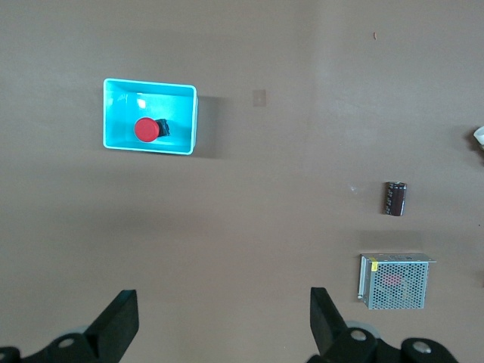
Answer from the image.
Taking leftward in the camera view as positive, is the sideways position of the red button at (x=147, y=128) minus that of the gripper negative or positive? Answer: Positive.
Which way should the wrist camera pan, right or left, to push the teal bin at (x=169, y=116) out of the image soonest? Answer: Right.
